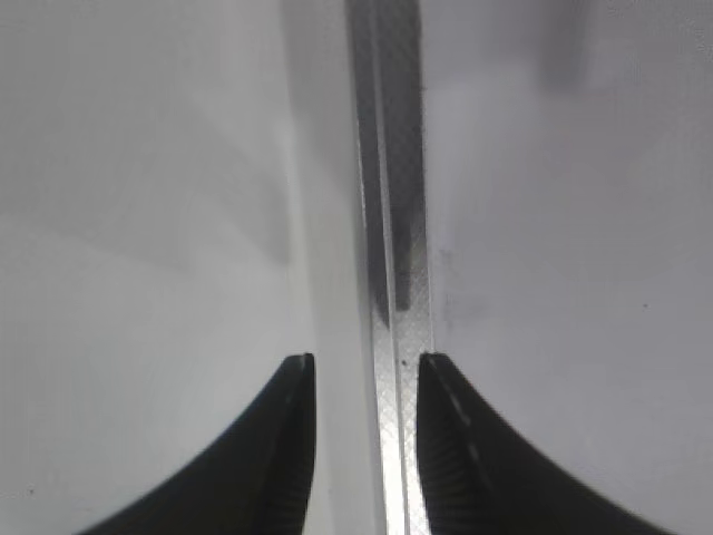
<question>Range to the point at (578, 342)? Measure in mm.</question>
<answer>169</answer>
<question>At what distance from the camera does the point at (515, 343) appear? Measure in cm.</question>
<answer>16.9</answer>
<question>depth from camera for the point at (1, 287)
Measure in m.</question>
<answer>0.167</answer>
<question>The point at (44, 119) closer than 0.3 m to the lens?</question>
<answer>Yes.</answer>
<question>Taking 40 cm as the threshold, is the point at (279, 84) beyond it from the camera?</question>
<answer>No.</answer>
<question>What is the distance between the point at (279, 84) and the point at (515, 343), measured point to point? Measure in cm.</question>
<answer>10.4</answer>
